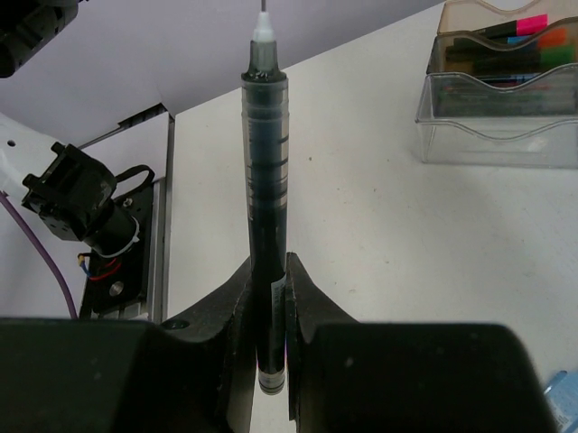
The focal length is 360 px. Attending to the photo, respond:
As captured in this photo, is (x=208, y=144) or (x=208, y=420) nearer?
(x=208, y=420)

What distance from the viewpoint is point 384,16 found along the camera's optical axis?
0.635 meters

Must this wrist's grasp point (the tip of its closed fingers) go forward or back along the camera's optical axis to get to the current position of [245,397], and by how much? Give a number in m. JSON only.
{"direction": "back", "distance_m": 0.056}

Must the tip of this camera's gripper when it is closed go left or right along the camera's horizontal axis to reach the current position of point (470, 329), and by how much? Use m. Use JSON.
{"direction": "right", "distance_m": 0.024}

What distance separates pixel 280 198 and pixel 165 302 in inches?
14.42

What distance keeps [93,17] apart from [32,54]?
442 mm

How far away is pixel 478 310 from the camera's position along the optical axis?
0.294 meters

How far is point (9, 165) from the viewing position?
0.341 meters

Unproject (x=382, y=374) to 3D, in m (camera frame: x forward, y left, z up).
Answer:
(0.032, -0.008, -0.014)

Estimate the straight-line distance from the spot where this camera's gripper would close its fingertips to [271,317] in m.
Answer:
0.051

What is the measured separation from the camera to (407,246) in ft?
1.149

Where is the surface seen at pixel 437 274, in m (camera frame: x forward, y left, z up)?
(0.324, -0.136, -0.049)

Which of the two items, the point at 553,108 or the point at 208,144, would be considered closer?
the point at 553,108

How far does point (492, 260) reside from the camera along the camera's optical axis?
0.315 m

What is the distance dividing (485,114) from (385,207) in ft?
0.557

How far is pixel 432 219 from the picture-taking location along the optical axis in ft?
1.178

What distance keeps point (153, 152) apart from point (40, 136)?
237 mm

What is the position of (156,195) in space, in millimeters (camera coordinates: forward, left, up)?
(524, 197, 39)

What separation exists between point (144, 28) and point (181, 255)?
405mm

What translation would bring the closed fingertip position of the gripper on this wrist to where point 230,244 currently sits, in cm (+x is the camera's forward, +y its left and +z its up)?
(27.6, 6.4, -1.1)

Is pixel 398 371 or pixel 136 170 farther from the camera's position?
pixel 136 170

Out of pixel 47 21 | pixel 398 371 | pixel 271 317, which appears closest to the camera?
pixel 398 371

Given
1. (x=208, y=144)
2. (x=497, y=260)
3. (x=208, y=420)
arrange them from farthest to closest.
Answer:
(x=208, y=144) > (x=497, y=260) > (x=208, y=420)

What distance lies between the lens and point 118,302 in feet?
1.374

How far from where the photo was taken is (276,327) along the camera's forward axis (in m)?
0.101

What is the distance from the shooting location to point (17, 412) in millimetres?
29

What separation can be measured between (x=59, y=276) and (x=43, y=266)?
0.134 metres
